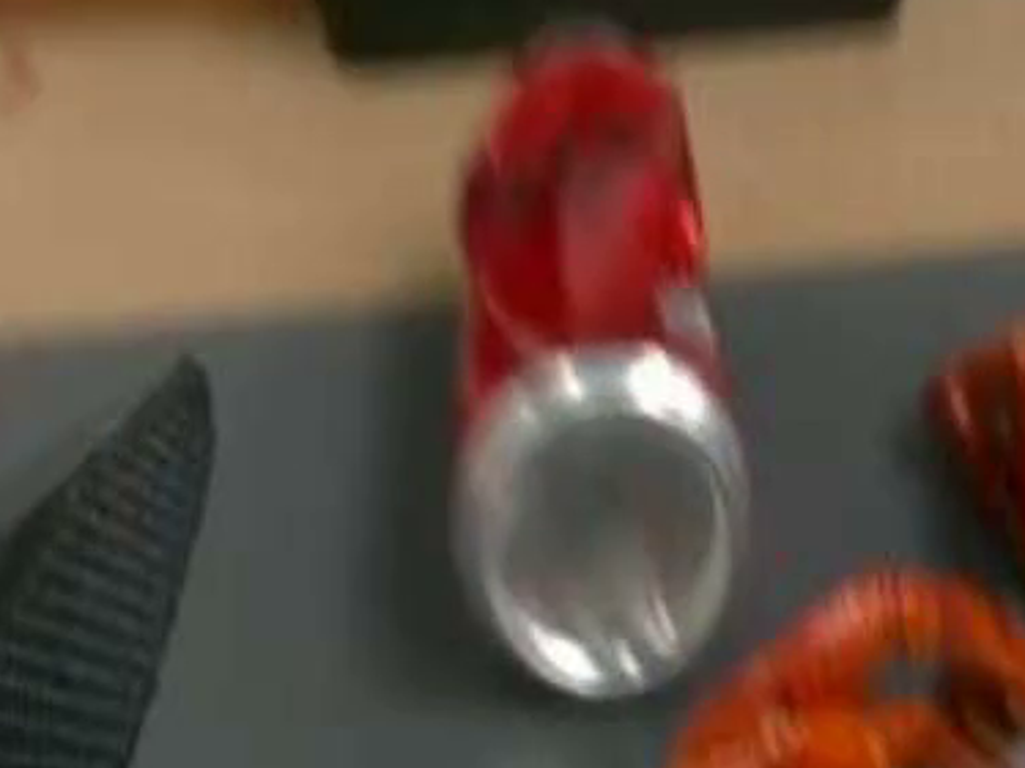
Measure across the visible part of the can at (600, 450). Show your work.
Actual size: about 14.5 cm
Edges: (600, 34), (600, 698)
Size in the image = 698 - 34 = 664 px
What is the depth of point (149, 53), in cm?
48.4
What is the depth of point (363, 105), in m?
0.457
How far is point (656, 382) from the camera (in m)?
0.232
